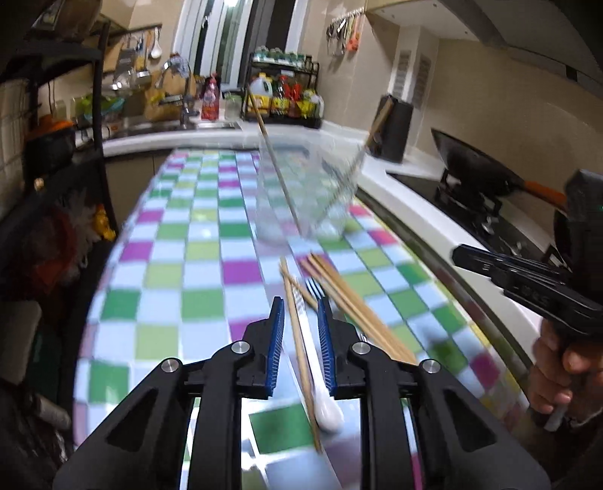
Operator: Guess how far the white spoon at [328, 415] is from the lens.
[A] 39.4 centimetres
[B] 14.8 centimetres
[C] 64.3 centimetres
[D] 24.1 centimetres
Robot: [B]
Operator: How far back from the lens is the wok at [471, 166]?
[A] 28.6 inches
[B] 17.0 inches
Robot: [B]
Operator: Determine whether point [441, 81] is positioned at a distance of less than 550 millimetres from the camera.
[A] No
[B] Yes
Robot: [A]
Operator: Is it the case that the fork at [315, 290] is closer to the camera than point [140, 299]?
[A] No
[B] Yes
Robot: [A]
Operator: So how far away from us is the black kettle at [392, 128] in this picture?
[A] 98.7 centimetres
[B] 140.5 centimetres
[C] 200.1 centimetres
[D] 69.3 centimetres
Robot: [D]
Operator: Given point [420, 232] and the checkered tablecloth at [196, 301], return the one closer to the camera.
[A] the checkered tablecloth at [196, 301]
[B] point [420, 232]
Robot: [A]
